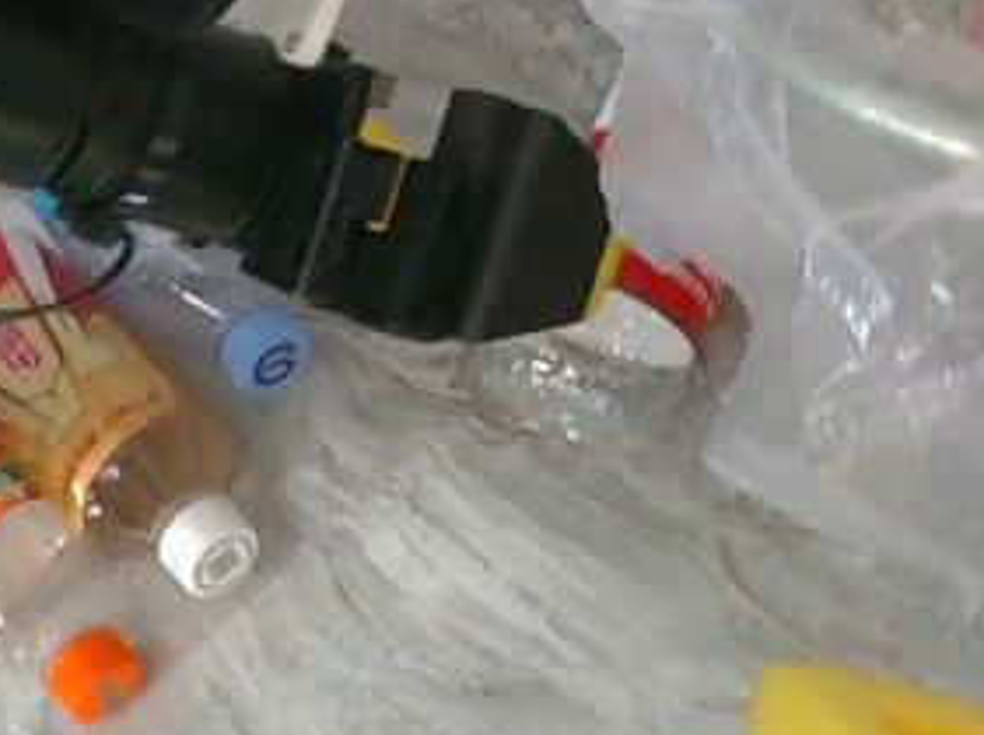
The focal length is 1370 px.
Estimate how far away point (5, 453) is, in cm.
52.0
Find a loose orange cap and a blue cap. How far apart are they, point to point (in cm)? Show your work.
Loose orange cap: pixel (96, 673), depth ≈ 47.0 cm
Blue cap: pixel (257, 358), depth ≈ 49.1 cm
Offset across the image ≈ 12.0 cm
Depth offset = 49.1 − 47.0 = 2.1 cm
Total distance = √(offset across the image² + depth offset²) = √(12.0² + 2.1²) = 12.2 cm
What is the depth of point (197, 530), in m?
0.458
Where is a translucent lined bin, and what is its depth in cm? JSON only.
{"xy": [772, 134], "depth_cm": 14.7}
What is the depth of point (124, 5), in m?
0.319
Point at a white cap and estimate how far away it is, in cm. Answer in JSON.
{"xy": [208, 547], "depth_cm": 45.5}
